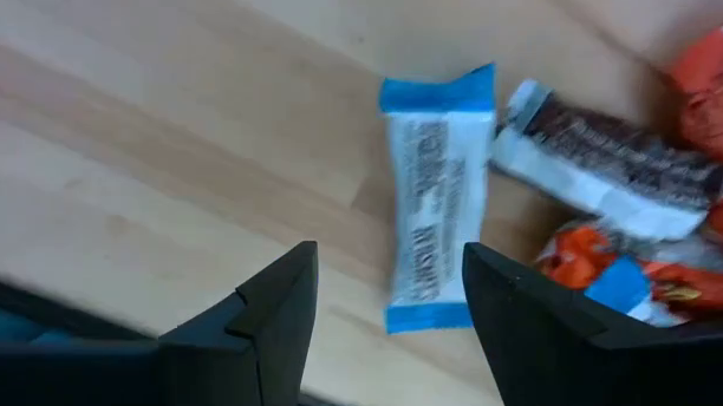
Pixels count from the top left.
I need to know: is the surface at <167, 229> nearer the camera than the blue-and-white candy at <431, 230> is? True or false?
false
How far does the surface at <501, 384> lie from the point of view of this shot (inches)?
3.3 inches
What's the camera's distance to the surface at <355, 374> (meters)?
0.182 meters
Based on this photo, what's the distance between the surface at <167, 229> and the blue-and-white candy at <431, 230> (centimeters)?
10.0 centimeters
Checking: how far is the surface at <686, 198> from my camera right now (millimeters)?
111 millimeters
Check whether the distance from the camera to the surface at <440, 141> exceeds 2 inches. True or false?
true
